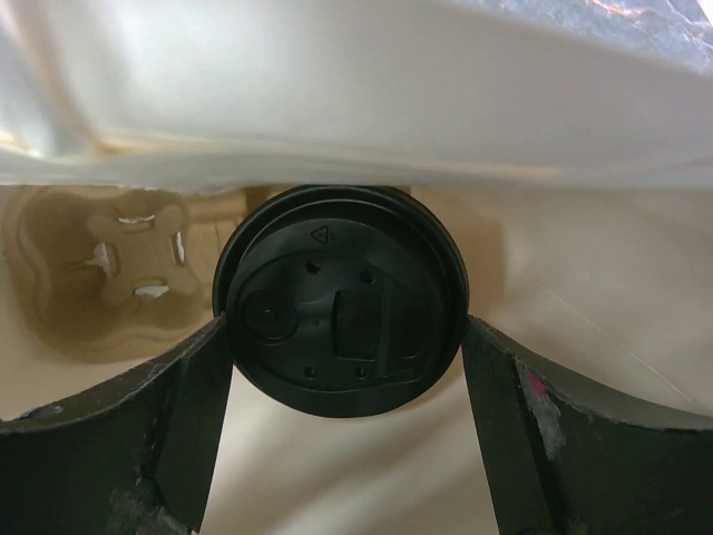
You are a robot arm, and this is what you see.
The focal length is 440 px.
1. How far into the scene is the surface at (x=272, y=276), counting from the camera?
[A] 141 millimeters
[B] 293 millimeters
A
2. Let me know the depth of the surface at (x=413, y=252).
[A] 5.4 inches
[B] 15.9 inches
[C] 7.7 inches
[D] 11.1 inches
A
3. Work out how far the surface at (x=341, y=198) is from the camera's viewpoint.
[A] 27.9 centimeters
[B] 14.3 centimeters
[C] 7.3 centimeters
B
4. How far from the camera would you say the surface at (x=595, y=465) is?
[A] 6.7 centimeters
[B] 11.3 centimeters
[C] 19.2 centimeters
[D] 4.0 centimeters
A
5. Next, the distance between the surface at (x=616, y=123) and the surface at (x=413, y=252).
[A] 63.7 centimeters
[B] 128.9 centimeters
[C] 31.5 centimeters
C
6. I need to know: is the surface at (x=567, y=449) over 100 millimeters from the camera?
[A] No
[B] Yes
A
